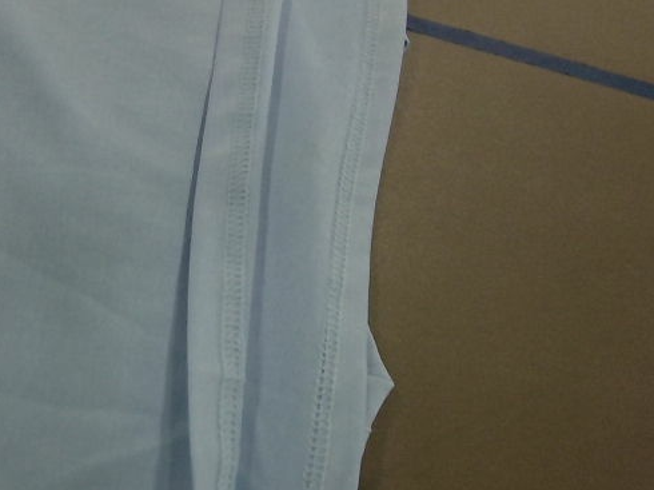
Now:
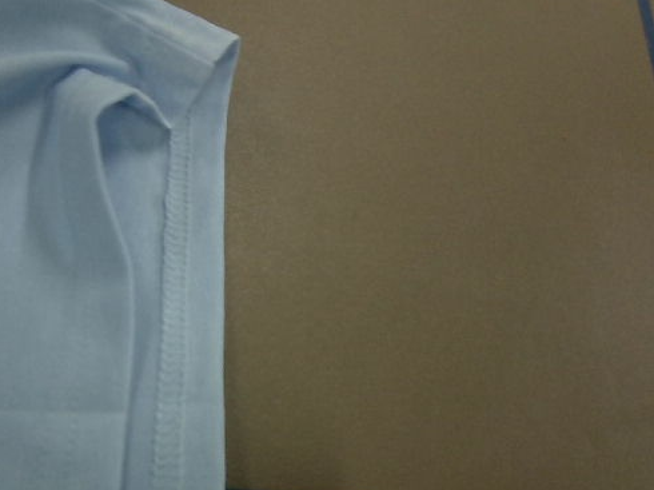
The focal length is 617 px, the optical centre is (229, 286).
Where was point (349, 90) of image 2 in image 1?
out of view
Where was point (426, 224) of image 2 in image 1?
out of view
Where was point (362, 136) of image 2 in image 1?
out of view
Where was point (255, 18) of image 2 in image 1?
out of view
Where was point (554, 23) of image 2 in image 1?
out of view
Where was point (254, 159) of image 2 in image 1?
out of view
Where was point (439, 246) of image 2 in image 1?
out of view
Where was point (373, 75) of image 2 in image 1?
out of view
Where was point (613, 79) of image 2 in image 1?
out of view
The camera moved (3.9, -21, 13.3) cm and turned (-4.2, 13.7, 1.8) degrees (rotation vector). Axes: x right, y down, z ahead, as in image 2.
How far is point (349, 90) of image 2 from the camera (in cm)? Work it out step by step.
Same point in image 1: out of view, so can't triangulate
Depth: about 24.1 cm
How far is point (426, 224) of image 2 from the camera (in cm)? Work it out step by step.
Same point in image 1: out of view, so can't triangulate
Depth: about 23.3 cm
